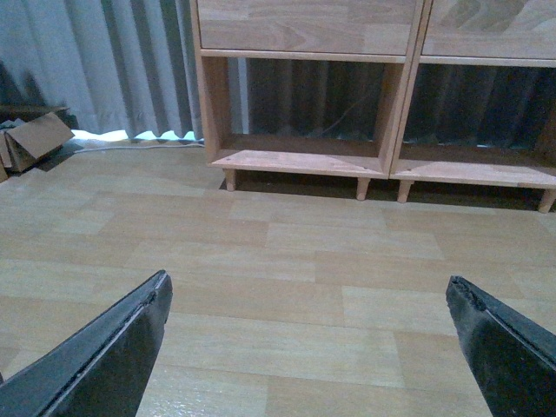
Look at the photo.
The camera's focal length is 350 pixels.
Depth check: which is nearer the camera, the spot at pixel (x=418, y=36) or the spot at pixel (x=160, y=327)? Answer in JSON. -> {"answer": "spot at pixel (x=160, y=327)"}
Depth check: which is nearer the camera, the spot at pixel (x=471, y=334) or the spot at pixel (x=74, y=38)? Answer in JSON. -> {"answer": "spot at pixel (x=471, y=334)"}
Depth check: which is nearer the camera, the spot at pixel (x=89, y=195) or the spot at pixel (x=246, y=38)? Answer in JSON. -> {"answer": "spot at pixel (x=246, y=38)"}
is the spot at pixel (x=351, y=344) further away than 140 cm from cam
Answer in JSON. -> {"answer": false}
